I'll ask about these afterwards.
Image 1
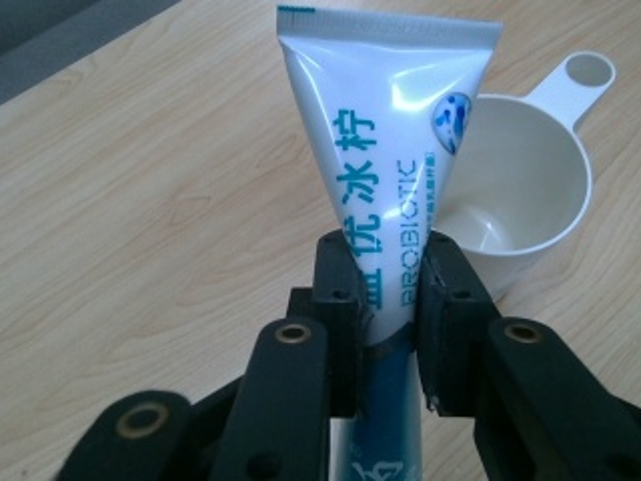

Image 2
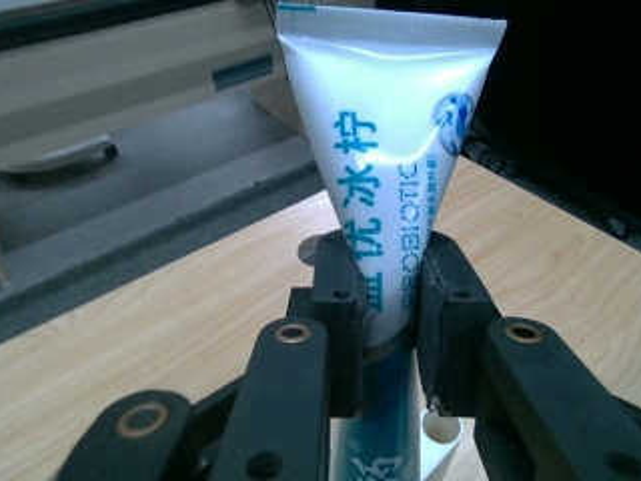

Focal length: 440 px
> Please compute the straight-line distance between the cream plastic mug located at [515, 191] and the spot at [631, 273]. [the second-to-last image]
9.2cm
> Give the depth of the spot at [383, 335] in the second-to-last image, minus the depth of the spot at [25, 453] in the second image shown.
-23.7cm
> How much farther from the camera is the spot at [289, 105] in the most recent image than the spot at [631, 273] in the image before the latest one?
154.7cm
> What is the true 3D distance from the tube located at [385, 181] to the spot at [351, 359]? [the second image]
3.4cm
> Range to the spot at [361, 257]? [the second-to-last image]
9.0cm
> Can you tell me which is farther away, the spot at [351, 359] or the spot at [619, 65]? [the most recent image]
The spot at [619, 65]
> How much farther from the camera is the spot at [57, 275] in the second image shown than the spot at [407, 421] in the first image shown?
122.8cm
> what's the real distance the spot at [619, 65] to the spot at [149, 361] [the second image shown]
83.4cm
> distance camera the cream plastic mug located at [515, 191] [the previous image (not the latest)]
22.2cm
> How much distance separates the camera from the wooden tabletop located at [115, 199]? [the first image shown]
30.4cm
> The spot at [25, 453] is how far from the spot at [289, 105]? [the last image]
162.7cm
